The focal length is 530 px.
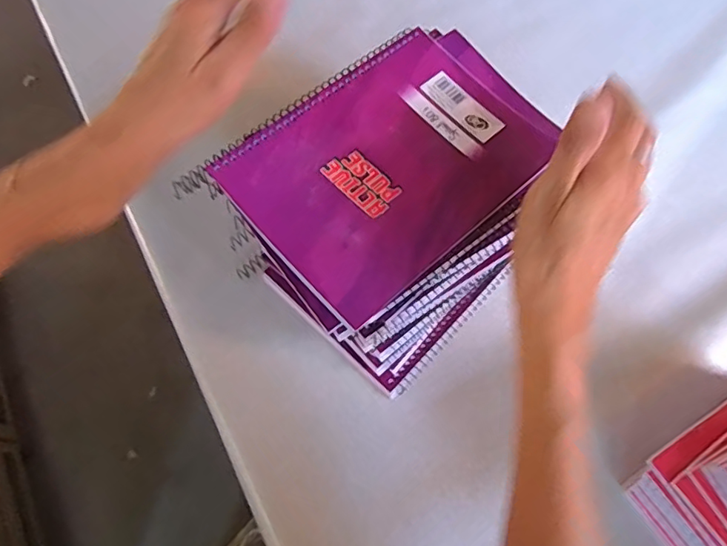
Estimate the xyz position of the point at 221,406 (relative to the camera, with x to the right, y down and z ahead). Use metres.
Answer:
(-0.110, 0.103, 0.420)

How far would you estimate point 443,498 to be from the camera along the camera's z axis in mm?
397

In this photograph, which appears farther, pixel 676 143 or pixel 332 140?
pixel 676 143

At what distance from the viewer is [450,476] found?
0.402 metres

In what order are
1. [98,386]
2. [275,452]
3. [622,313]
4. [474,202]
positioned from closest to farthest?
[474,202] → [275,452] → [622,313] → [98,386]

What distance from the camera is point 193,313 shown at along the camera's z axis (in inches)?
17.92

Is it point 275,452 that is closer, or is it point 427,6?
point 275,452

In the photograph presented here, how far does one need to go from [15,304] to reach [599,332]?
4.492 feet

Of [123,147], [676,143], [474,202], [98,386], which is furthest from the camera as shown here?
[98,386]

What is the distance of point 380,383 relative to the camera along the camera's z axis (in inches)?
16.82

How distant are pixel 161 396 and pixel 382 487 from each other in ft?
3.403

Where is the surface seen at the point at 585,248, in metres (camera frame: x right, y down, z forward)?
(0.113, -0.012, 0.274)

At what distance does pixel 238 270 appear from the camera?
1.528 ft

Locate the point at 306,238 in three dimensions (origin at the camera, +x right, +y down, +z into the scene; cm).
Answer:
(-3.6, -2.2, 33.3)

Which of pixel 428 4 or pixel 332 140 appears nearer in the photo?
pixel 332 140

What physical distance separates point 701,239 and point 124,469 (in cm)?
123.8

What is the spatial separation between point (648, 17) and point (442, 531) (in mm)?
565

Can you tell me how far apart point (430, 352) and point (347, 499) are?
127 mm

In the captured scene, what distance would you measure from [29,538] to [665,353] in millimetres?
1135

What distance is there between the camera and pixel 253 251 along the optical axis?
46.4 cm

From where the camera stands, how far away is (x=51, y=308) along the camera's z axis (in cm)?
133.4

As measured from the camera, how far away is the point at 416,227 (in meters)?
0.342

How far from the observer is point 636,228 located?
1.612 ft
